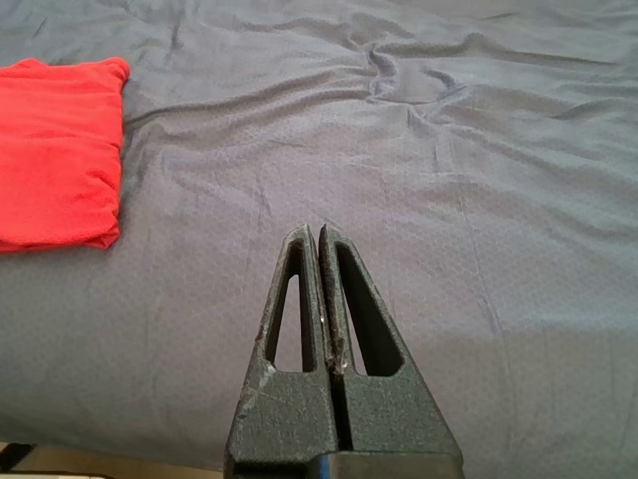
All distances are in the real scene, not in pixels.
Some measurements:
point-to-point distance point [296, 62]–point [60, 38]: 31.3 centimetres
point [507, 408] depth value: 32.4 centimetres
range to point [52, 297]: 33.7 centimetres
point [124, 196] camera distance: 40.5 centimetres
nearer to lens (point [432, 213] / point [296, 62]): Point [432, 213]
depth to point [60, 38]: 53.2 centimetres
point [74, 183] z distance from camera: 36.9 centimetres
